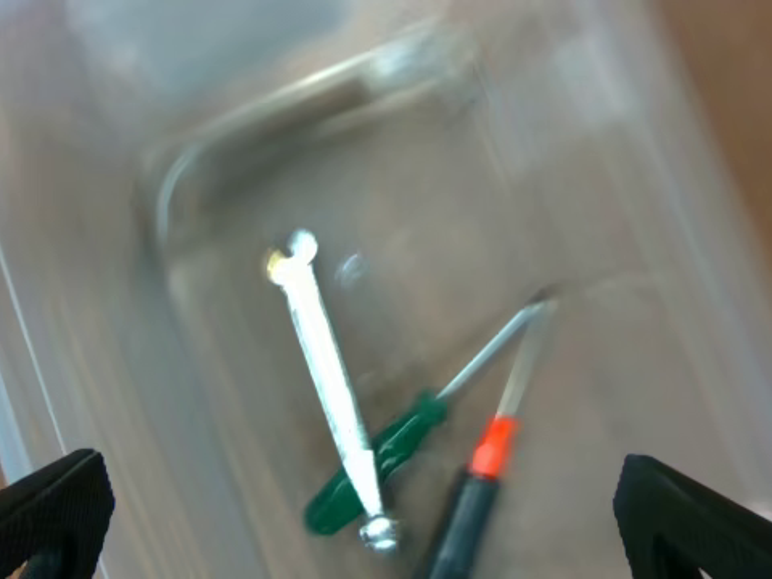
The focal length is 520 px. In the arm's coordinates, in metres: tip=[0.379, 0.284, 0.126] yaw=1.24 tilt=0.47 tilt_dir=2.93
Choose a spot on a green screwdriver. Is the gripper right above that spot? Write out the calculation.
Green screwdriver: pixel (332, 509)
Going straight down, the gripper lands at: (385, 381)
Offset right in the image ≈ -0.022 m
Offset up in the image ≈ -0.055 m
Image right, in the arm's axes = (cos(yaw), sin(yaw)) = (cos(1.24), sin(1.24)) = (0.325, 0.946)
Image up, in the arm's axes = (-sin(yaw), cos(yaw)) = (-0.946, 0.325)
Move = offset right × image right + offset up × image up = -0.022 × (0.325, 0.946) + (-0.055) × (-0.946, 0.325) = (0.045, -0.039) m
Goal = tip + move = (0.379, 0.284) + (0.045, -0.039) = (0.424, 0.245) m
Length of the move = √(0.045² + (-0.039)²) = 0.060 m
Lined up (within 0.02 m)? 0.060 ≥ 0.02, so no
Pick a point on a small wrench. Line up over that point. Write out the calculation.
Small wrench: pixel (290, 271)
Going straight down, the gripper lands at: (385, 381)
Offset right in the image ≈ -0.042 m
Offset up in the image ≈ 0.048 m
Image right, in the arm's axes = (cos(yaw), sin(yaw)) = (cos(1.24), sin(1.24)) = (0.325, 0.946)
Image up, in the arm's axes = (-sin(yaw), cos(yaw)) = (-0.946, 0.325)
Move = offset right × image right + offset up × image up = -0.042 × (0.325, 0.946) + 0.048 × (-0.946, 0.325) = (-0.059, -0.024) m
Goal = tip + move = (0.379, 0.284) + (-0.059, -0.024) = (0.320, 0.260) m
Length of the move = √((-0.059)² + (-0.024)²) = 0.064 m
Already lined up (within 0.02 m)? 0.064 ≥ 0.02, so no
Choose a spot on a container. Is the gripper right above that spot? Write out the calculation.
Container: pixel (528, 179)
Going straight down, the gripper lands at: (385, 381)
Offset right in the image ≈ 0.061 m
Offset up in the image ≈ 0.088 m
Image right, in the arm's axes = (cos(yaw), sin(yaw)) = (cos(1.24), sin(1.24)) = (0.325, 0.946)
Image up, in the arm's axes = (-sin(yaw), cos(yaw)) = (-0.946, 0.325)
Move = offset right × image right + offset up × image up = 0.061 × (0.325, 0.946) + 0.088 × (-0.946, 0.325) = (-0.063, 0.086) m
Goal = tip + move = (0.379, 0.284) + (-0.063, 0.086) = (0.316, 0.370) m
Length of the move = √((-0.063)² + 0.086²) = 0.107 m
Lined up (within 0.02 m)? 0.107 ≥ 0.02, so no
